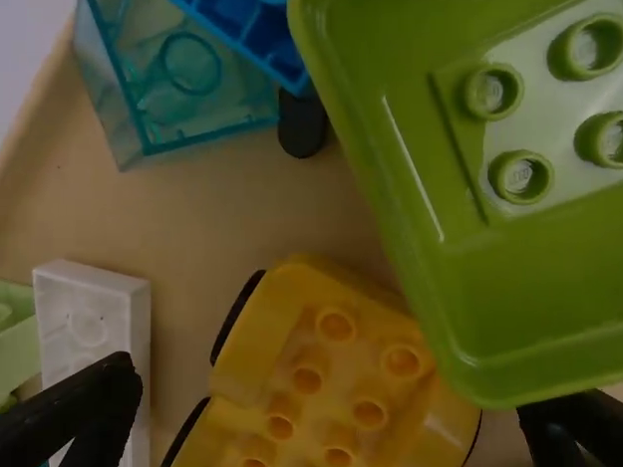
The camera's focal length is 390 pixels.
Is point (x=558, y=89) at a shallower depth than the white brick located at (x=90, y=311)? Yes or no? yes
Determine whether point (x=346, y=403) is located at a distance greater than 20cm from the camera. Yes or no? no
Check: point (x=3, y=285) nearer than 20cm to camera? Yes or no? yes
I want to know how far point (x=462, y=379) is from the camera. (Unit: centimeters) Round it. That's 6cm.
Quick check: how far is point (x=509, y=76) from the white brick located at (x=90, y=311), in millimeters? roughly 120mm
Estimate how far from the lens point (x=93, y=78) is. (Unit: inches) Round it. Roughly 4in from the viewpoint.
